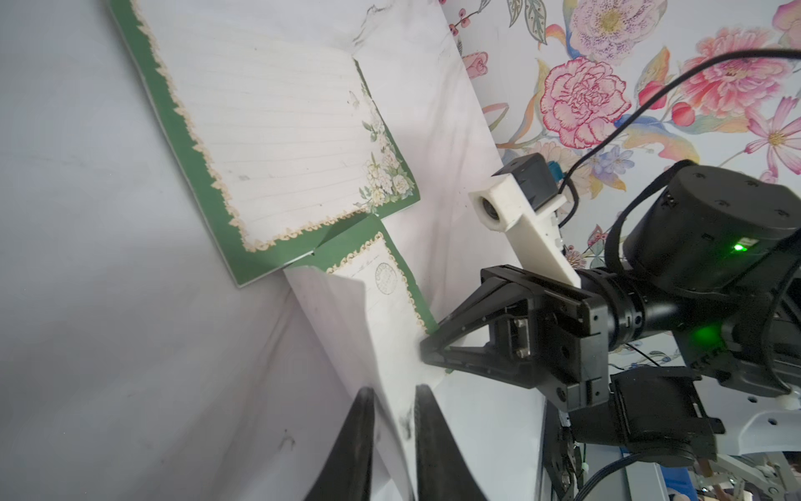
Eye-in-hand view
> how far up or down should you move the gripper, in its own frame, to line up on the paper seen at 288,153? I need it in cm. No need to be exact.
up by 6 centimeters
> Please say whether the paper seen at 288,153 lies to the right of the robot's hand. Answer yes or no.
no
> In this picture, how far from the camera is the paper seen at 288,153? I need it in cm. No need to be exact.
16 centimeters
